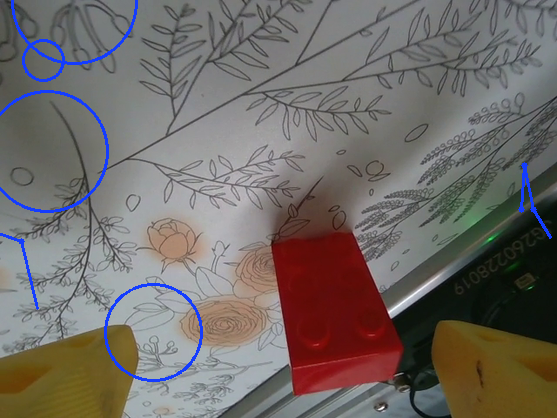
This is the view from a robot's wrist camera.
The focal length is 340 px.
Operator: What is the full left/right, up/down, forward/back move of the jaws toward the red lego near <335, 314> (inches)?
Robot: It's 0.6 inches right, 0.0 inches up and 0.3 inches forward.
